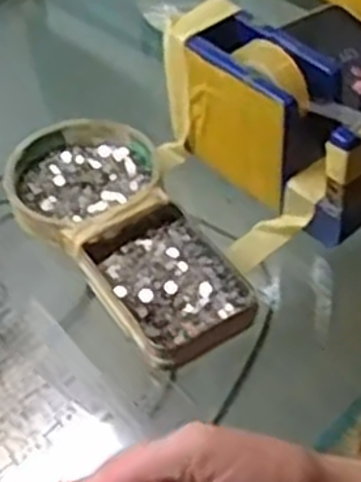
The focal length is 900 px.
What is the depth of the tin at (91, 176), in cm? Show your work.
Edges: (15, 220), (145, 135)
True size ≈ 8.6 cm
Size in the image = √((145 - 15)² + (220 - 135)²) = 155 px
Depth = focal length × true size / size in the image = 900 × 8.6 / 155 = 49.9 cm
